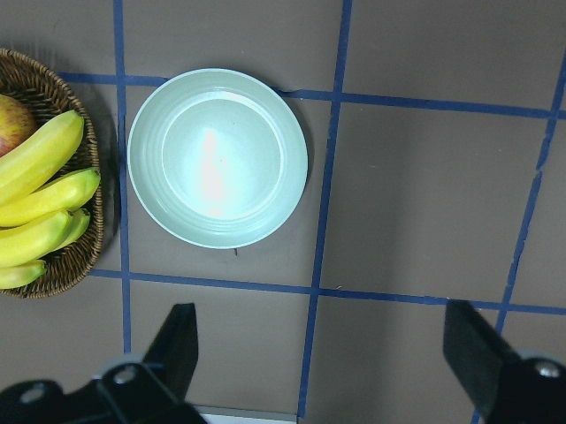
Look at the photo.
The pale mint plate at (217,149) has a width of 195 mm.
